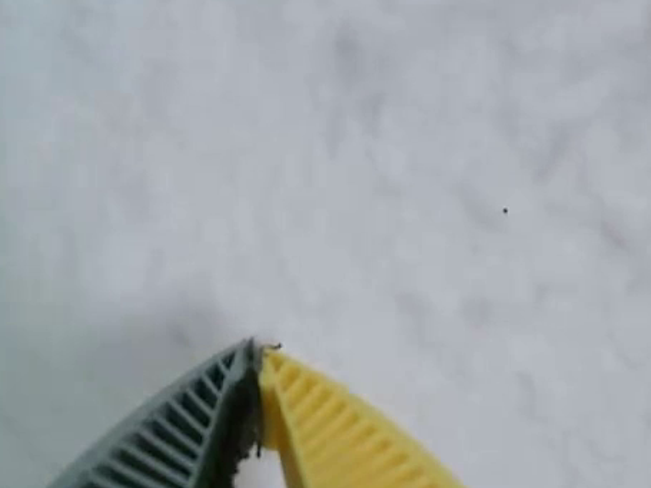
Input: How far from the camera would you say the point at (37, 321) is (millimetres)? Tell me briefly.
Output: The z-distance from the camera to the point at (37, 321) is 130 millimetres.
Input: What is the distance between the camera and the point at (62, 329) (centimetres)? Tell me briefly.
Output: The camera sees the point at (62, 329) at a depth of 13.0 centimetres.
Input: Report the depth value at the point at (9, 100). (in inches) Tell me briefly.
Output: The point at (9, 100) has a depth from the camera of 5.3 inches.
